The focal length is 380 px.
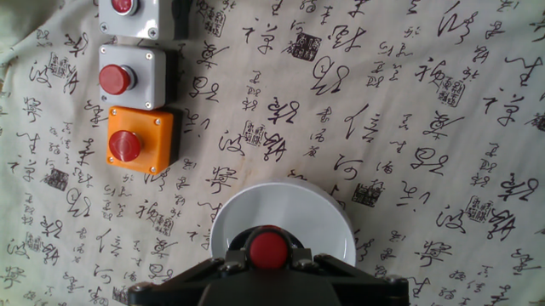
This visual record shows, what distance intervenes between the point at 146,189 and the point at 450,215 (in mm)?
428

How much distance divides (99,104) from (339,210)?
371mm

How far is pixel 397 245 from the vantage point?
52.7cm

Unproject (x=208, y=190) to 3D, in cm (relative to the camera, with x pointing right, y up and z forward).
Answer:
(-9.8, -6.1, 56.1)

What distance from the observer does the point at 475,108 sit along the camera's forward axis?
464mm

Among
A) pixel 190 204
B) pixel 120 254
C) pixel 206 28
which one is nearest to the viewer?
pixel 206 28

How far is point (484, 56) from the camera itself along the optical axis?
0.447m

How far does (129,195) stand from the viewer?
1.930 feet

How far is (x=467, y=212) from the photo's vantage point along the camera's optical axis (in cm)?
49.7

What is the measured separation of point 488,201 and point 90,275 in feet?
2.012

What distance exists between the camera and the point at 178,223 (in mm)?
585

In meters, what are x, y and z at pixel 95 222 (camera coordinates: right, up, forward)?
(-0.284, -0.116, 0.613)

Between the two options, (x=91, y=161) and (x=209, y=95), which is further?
(x=91, y=161)

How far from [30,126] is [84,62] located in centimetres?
14.5

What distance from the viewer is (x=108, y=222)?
608 mm

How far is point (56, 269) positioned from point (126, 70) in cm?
40.7

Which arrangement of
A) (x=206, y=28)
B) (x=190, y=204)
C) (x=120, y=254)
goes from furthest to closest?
(x=120, y=254), (x=190, y=204), (x=206, y=28)

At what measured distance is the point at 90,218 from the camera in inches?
24.13

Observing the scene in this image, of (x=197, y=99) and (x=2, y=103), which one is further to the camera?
(x=2, y=103)

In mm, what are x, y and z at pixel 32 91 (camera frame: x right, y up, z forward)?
(-359, 86, 573)

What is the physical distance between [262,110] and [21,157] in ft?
1.309

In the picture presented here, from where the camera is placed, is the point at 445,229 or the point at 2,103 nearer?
the point at 445,229

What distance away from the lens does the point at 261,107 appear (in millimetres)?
513
